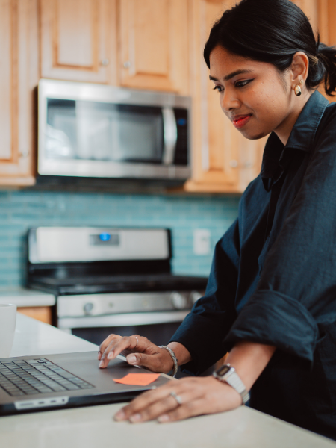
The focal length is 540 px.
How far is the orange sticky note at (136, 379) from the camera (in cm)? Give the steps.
Edge pixels: (113, 379), (156, 379)
True size ≈ 5.9 cm
Apparent size = 156 − 113 = 43 px
Depth = focal length × true size / apparent size = 540 × 5.9 / 43 = 74.1 cm
